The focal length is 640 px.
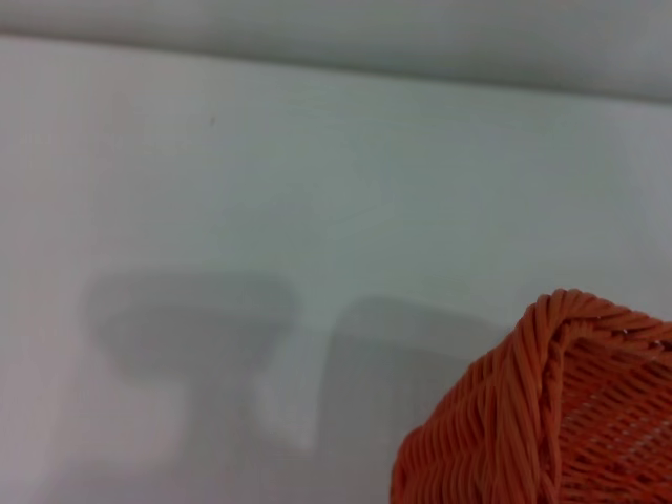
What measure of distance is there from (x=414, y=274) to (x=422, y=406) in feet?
0.248

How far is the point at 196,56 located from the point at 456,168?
0.176 metres

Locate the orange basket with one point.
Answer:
(545, 420)

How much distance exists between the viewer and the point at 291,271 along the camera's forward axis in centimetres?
34.5

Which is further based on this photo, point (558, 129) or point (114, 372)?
point (558, 129)

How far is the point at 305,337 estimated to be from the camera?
1.086 feet

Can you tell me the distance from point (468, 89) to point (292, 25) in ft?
0.418

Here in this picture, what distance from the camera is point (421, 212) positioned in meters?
0.385

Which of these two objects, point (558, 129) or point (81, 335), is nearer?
point (81, 335)

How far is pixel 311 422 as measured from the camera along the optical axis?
0.313 metres

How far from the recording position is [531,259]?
39.1 cm

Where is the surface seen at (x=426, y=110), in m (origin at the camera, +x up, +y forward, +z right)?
(0.095, 0.423, 0.064)

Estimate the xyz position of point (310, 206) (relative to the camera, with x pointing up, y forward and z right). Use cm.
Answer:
(2.8, 36.7, -1.1)

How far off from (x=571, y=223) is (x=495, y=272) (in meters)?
0.073

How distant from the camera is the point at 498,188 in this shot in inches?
16.11

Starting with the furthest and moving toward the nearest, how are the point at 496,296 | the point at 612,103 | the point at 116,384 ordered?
the point at 612,103
the point at 496,296
the point at 116,384

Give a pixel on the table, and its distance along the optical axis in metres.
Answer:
(261, 210), 0.357 metres

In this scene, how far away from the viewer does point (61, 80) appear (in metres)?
0.361

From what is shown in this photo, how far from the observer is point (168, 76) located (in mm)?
380
